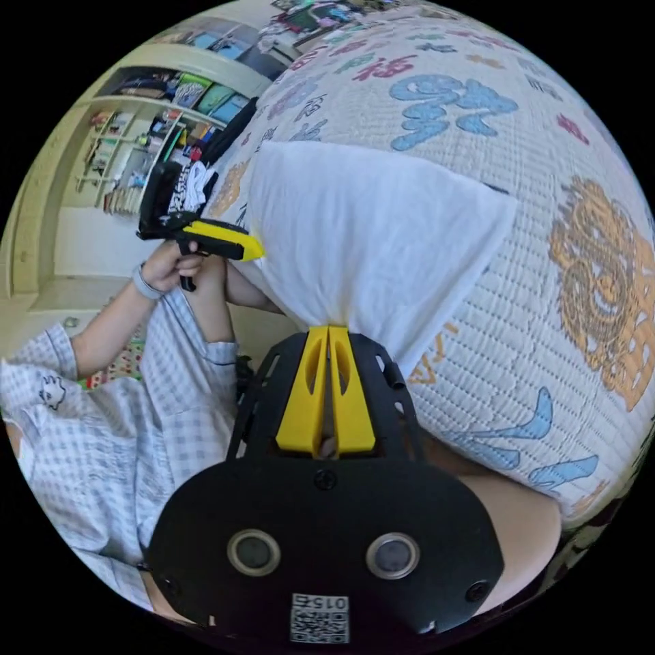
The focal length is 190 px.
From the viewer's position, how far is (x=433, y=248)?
0.353 feet

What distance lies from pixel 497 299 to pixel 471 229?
47 millimetres

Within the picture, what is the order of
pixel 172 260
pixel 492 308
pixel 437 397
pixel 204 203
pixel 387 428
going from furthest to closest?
pixel 204 203 → pixel 172 260 → pixel 437 397 → pixel 492 308 → pixel 387 428

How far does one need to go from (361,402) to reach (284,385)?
33 millimetres

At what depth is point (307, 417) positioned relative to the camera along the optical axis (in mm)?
68

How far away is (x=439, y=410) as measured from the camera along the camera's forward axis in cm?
11.6

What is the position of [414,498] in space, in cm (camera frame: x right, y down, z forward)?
(2.3, 4.5, 3.8)

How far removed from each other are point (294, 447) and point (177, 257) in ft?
0.848

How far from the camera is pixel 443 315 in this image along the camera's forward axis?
0.109 m

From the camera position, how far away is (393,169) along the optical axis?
11.4cm

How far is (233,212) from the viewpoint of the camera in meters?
0.302

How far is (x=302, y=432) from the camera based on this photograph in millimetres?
63

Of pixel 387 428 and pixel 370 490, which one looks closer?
pixel 370 490

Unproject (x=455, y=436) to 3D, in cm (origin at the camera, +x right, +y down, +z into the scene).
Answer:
(9.0, 7.3, 10.8)

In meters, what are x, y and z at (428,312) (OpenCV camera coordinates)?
(0.064, -0.014, 0.114)

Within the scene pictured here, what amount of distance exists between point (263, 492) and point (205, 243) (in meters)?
0.234

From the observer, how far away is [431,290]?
11.2cm

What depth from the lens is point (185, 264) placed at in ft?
0.678

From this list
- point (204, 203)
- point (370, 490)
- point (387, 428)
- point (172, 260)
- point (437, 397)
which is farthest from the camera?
point (204, 203)

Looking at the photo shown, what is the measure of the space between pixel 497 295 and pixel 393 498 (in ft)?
0.388

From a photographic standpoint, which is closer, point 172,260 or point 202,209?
point 172,260

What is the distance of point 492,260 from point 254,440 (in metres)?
0.155
